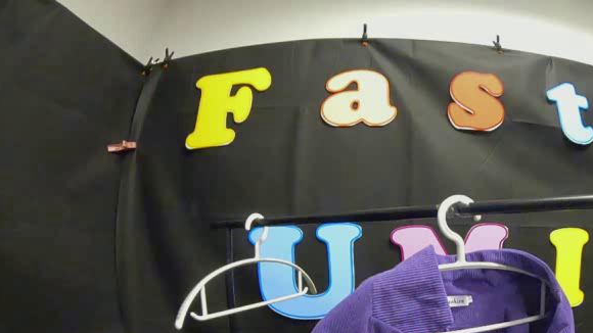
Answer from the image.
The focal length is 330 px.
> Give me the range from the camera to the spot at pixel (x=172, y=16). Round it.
It's about 152 centimeters away.
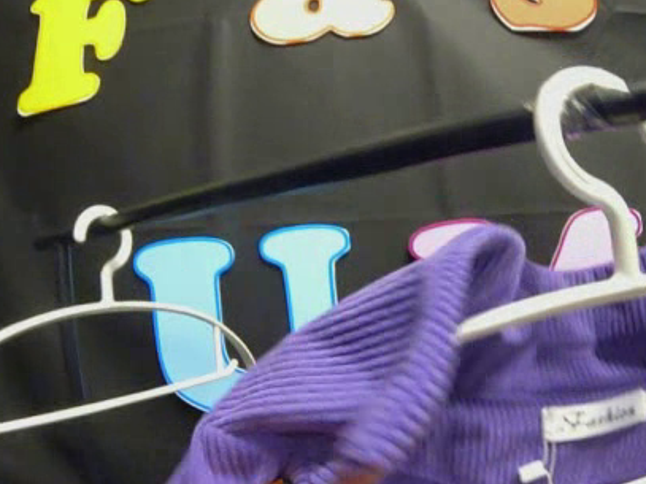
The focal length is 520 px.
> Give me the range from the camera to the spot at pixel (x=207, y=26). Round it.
It's about 79 centimeters away.
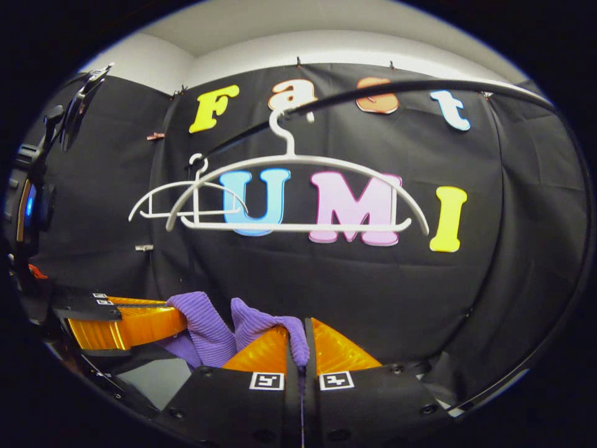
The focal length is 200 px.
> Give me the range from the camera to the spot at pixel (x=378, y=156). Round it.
It's about 71 centimeters away.
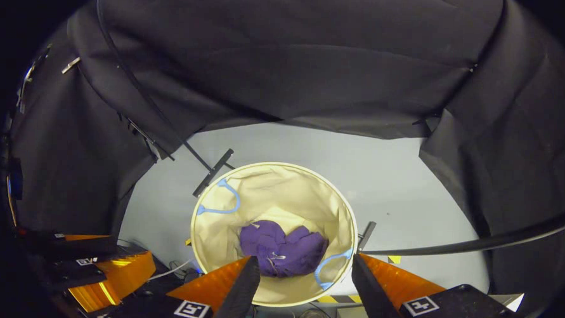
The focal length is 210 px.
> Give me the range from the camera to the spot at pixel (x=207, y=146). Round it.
It's about 111 centimeters away.
